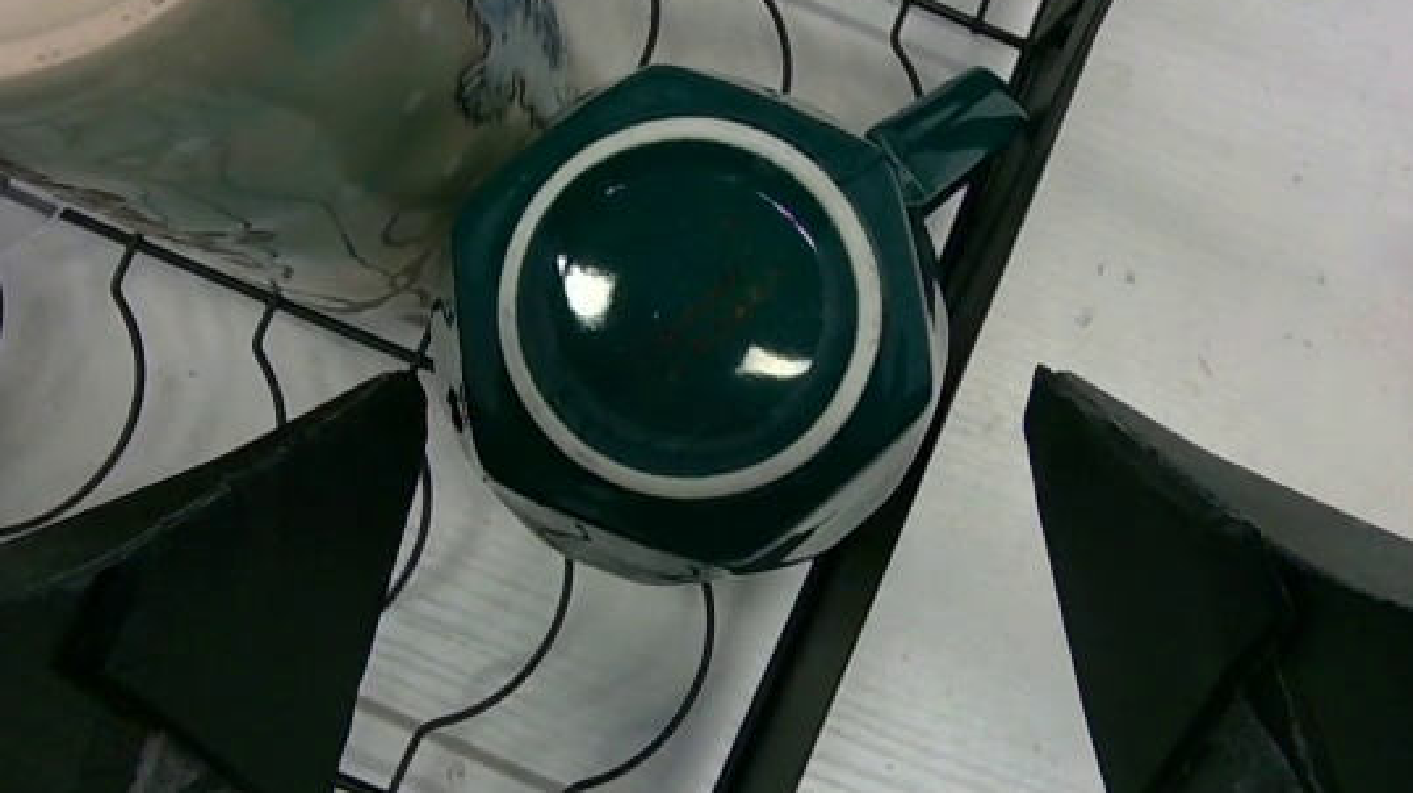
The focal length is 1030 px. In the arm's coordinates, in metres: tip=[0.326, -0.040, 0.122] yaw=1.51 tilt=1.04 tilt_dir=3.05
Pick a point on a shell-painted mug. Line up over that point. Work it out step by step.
Shell-painted mug: pixel (689, 342)
Spot straight below the gripper: (716, 452)
Gap right in the image: about -0.004 m
Gap up in the image: about 0.012 m
Image right, in the arm's axes = (cos(yaw), sin(yaw)) = (cos(1.51), sin(1.51)) = (0.061, 0.998)
Image up, in the arm's axes = (-sin(yaw), cos(yaw)) = (-0.998, 0.061)
Move = gap right * image right + gap up * image up = -0.004 * (0.061, 0.998) + 0.012 * (-0.998, 0.061) = (-0.012, -0.003) m
Goal = tip + move = (0.326, -0.040) + (-0.012, -0.003) = (0.314, -0.043) m
Length of the move = sqrt((-0.012)^2 + (-0.003)^2) = 0.012 m
Lined up before moving (within 0.02 m)? 0.012 < 0.02, so yes
